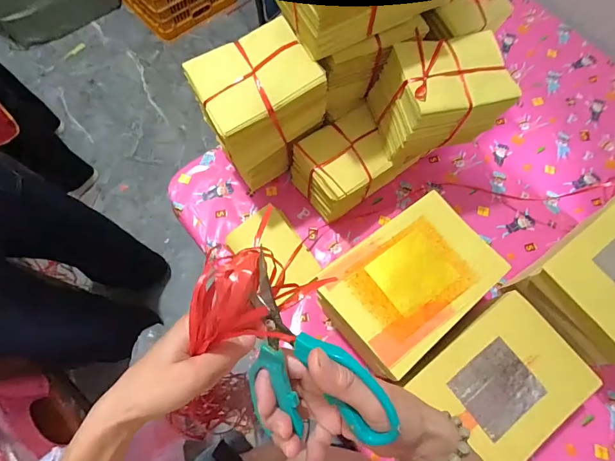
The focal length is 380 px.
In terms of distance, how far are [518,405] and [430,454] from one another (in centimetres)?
30.9

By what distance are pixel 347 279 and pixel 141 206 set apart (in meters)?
1.232

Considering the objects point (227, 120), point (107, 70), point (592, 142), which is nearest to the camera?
point (227, 120)

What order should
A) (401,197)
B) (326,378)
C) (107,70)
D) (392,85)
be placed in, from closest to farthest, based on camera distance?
(326,378) < (392,85) < (401,197) < (107,70)

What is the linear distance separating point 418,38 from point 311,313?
460 mm

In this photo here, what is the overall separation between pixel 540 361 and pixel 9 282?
3.807 feet

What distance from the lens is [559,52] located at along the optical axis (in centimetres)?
88.5

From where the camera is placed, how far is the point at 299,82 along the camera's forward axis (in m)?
0.506

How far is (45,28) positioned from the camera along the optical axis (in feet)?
5.524

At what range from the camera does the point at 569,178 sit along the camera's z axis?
2.561 feet

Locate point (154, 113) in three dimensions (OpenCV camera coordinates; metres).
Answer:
(-0.671, -0.512, 1.647)

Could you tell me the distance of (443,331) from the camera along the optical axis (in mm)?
500

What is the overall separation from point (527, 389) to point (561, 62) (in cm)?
76.6

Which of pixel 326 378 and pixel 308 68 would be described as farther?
pixel 308 68

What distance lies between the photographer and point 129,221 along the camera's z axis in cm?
149.8

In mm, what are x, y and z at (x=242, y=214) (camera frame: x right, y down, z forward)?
(-123, -30, 712)

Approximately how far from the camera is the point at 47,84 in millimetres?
1640

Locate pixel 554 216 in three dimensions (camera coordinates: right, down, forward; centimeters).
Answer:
(48.9, -2.9, 74.5)

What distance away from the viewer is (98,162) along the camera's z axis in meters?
1.540

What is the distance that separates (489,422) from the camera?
19.58 inches

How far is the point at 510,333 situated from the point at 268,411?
16.10 inches

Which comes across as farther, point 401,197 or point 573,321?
point 401,197

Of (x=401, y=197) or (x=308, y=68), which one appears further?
(x=401, y=197)
